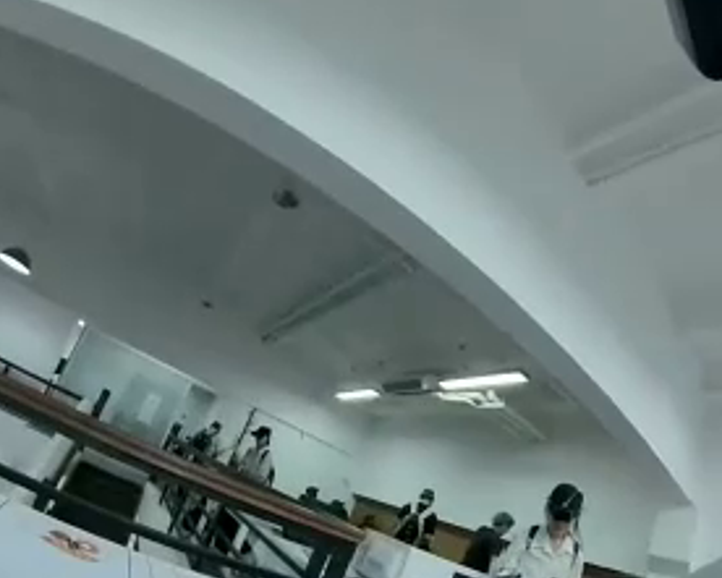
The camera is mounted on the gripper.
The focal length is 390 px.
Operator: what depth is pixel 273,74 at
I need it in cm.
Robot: About 142.0 centimetres.
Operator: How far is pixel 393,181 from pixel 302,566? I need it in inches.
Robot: About 59.3 inches apart.
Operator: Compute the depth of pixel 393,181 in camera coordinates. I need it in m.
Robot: It's 1.548 metres away.
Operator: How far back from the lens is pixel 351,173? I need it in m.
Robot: The depth is 1.465 metres.
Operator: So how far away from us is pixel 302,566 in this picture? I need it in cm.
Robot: It's 123.1 centimetres away.
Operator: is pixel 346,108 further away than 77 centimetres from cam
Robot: Yes.
